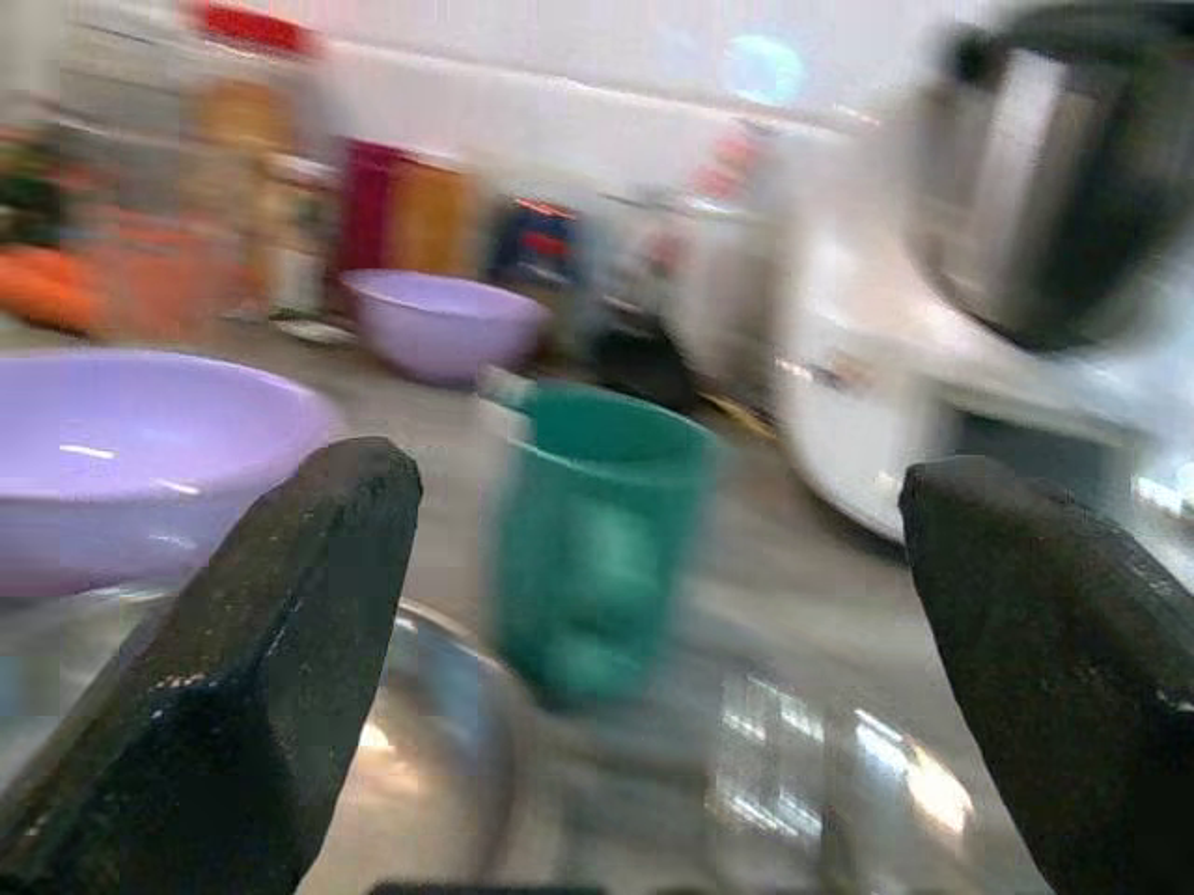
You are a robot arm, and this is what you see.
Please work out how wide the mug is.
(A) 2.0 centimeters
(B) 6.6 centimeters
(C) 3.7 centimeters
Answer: B
